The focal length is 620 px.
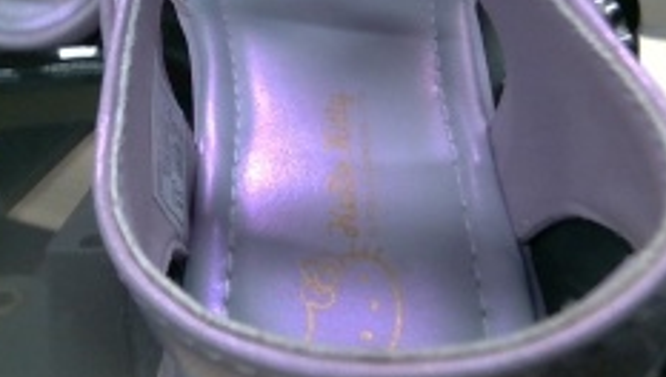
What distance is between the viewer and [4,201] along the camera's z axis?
279 millimetres

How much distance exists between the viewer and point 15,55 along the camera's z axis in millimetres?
179

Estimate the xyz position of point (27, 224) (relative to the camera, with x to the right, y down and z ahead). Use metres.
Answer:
(-0.136, 0.016, 0.268)

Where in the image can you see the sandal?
[327,158]

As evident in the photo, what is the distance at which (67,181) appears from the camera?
297mm

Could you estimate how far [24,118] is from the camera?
0.185 meters

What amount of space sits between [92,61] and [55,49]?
0.043 ft

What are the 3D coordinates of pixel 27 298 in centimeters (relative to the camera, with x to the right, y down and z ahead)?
(-3.0, 1.1, 6.0)

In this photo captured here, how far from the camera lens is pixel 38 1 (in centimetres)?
18.6

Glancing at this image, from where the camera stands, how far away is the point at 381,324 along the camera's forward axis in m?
0.085

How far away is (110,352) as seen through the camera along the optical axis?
6.6 centimetres

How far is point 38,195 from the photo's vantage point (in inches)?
11.33
